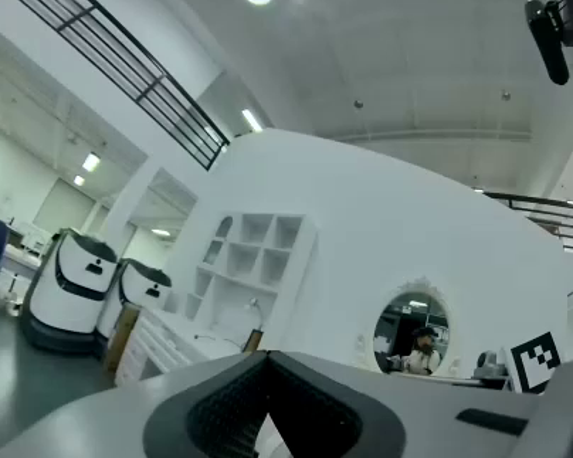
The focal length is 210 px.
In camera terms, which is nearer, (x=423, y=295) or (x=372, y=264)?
(x=423, y=295)

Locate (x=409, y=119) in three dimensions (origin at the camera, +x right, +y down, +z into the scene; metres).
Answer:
(3.058, -2.716, 4.738)

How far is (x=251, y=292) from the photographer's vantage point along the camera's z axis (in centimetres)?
179.3

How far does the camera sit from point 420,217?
1.476 metres

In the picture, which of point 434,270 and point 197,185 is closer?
point 434,270

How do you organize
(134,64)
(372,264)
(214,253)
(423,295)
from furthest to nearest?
(134,64) > (214,253) > (372,264) > (423,295)

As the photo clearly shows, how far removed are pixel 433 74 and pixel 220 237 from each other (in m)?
5.322

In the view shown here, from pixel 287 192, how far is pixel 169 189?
2599mm

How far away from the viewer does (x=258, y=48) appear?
3.967m

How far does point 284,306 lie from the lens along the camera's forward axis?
57.00 inches

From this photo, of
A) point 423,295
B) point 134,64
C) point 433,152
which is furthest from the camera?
point 433,152

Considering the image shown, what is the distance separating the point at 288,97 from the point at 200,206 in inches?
149.86

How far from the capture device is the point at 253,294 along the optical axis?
1.780 meters

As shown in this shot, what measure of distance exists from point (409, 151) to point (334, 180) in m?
4.144

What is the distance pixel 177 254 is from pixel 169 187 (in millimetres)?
1643

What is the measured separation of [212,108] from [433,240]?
195.11 inches

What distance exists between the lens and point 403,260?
1.382 metres

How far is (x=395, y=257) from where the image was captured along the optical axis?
1417 mm

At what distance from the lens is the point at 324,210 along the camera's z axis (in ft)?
6.264

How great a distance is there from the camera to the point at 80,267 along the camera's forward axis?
4.223ft

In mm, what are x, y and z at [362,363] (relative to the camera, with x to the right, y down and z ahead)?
(482, 818, 1150)

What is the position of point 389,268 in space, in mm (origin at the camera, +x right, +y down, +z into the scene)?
(709, 265, 1398)

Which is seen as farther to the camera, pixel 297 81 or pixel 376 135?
pixel 376 135
